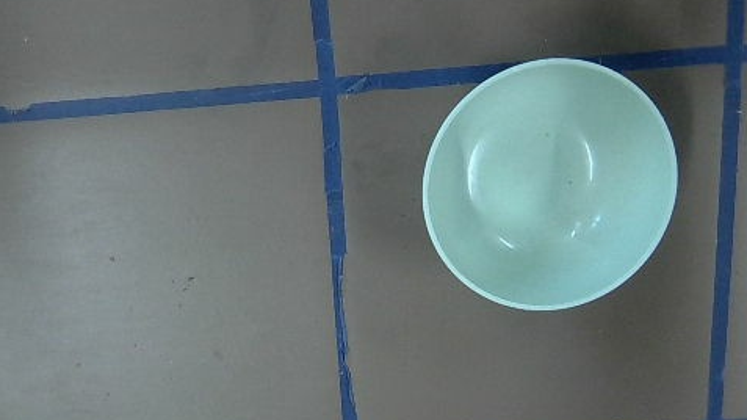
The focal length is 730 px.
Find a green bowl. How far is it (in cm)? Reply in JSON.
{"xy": [550, 176], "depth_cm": 43.8}
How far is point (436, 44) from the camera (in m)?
0.425
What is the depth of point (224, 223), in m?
0.450
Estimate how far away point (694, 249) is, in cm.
45.4
